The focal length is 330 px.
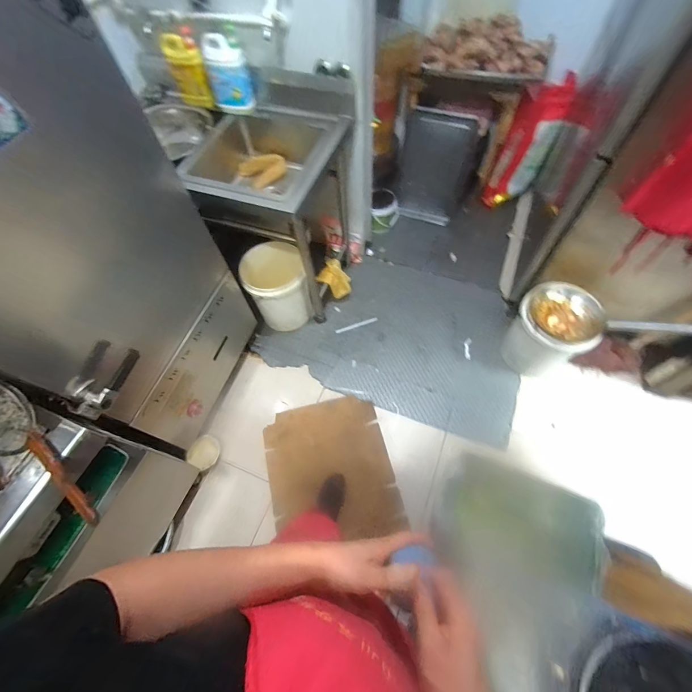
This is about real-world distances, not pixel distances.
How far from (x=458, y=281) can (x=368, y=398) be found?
34.15 inches

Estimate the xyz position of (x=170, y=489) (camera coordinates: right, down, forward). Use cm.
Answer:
(-59.0, 48.2, 110.8)

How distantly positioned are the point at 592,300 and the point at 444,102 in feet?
3.91

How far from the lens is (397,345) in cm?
165.1

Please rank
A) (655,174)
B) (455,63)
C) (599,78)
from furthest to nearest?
(455,63) → (599,78) → (655,174)

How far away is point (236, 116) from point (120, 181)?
0.63 meters

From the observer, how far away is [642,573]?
964 millimetres

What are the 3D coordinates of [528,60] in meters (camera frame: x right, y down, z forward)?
(0.790, -1.234, 1.426)

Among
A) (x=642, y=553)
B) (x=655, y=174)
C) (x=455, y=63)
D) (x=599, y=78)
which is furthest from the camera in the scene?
(x=455, y=63)

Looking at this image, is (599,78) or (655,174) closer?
(655,174)

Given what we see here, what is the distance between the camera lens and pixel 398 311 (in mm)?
1757

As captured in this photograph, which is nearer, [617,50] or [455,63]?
[617,50]

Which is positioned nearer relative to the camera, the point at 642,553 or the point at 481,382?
the point at 642,553

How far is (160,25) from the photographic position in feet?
3.76

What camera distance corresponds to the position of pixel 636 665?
1.674ft

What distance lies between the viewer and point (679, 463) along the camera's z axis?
1.17m

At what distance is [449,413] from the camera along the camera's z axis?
1483mm

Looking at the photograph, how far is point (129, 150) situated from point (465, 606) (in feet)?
4.01

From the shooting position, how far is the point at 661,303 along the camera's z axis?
4.042 ft

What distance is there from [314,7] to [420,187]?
107.9 centimetres

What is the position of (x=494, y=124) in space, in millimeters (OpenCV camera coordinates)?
(768, -1142, 1699)

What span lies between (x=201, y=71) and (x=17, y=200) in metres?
0.92

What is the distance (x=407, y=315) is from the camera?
5.741 feet
